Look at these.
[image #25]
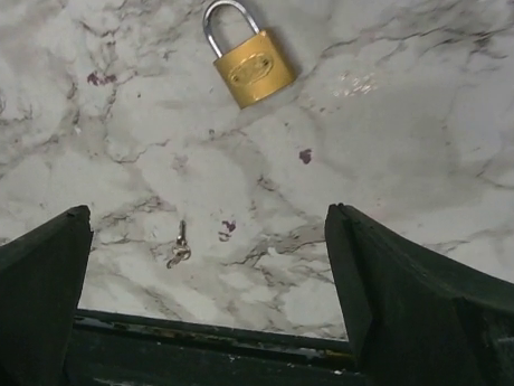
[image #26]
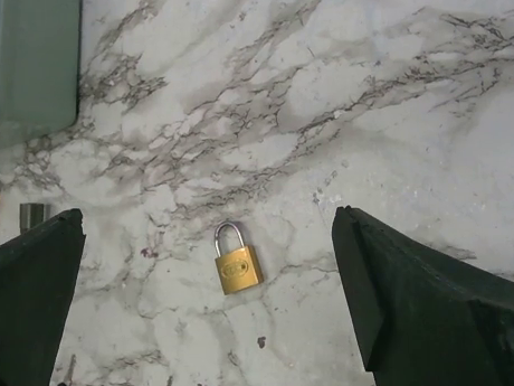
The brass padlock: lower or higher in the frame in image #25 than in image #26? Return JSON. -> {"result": "higher"}
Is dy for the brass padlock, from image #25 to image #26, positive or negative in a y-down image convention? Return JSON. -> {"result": "positive"}
